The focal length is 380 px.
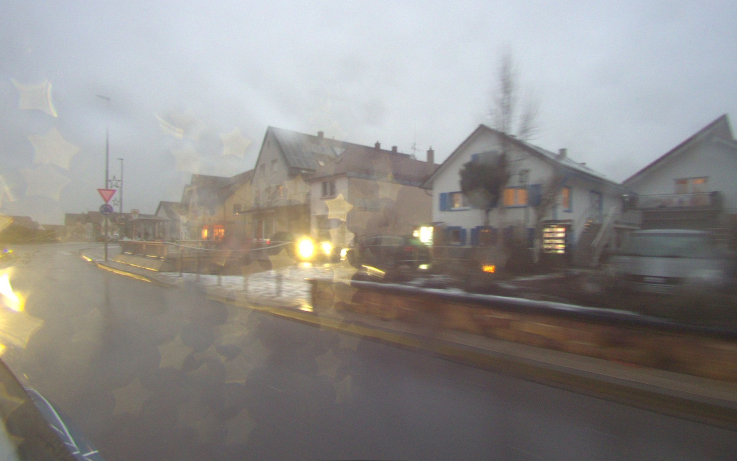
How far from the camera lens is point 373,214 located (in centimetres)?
3225

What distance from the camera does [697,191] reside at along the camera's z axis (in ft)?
87.5

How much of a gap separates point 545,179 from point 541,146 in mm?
11406

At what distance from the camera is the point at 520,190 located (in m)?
18.6

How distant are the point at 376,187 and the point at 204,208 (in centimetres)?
4286

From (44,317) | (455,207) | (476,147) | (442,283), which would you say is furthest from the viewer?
(455,207)

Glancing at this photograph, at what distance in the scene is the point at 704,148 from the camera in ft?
86.4

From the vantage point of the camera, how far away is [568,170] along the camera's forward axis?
19.3m

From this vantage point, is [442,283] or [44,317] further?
[44,317]

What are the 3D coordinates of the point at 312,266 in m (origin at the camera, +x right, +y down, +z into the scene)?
(-2.38, 1.69, 17.98)

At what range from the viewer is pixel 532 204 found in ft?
61.5

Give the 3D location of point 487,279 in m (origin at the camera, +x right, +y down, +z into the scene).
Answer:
(2.06, 0.80, 6.30)

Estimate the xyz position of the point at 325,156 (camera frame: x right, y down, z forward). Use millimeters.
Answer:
(-4133, -7804, 42439)

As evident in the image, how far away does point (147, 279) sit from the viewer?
12.5 m

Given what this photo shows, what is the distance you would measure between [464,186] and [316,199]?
54.1 feet

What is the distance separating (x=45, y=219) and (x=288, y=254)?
1210 centimetres

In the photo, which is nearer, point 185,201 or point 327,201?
point 327,201

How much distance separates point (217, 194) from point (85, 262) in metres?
40.5

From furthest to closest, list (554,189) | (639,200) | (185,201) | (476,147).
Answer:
(185,201) → (639,200) → (476,147) → (554,189)

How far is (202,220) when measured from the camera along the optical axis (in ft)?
215

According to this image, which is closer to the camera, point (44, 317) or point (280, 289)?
point (44, 317)

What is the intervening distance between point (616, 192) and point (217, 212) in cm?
5143

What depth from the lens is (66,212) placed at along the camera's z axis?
19.0 meters
